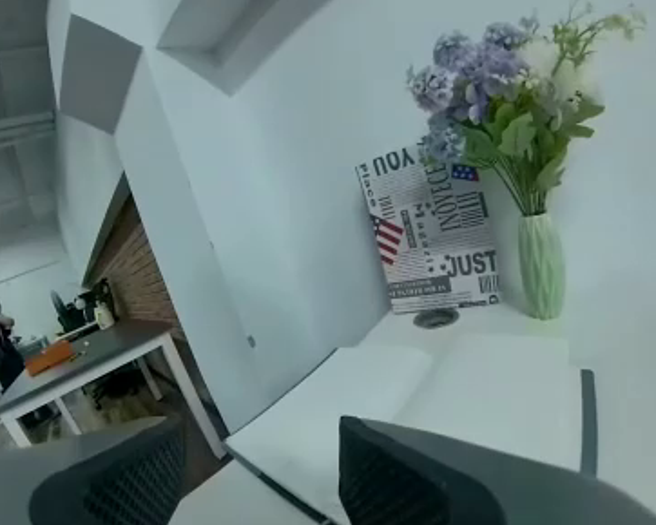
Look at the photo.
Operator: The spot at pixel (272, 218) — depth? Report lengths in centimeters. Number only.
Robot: 65.7
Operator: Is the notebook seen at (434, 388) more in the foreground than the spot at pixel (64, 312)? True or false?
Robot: true
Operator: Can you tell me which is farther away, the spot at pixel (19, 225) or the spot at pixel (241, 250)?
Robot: spot at pixel (19, 225)
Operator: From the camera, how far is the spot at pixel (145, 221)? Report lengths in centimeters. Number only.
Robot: 72.4
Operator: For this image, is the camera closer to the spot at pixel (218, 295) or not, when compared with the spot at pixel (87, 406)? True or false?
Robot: true
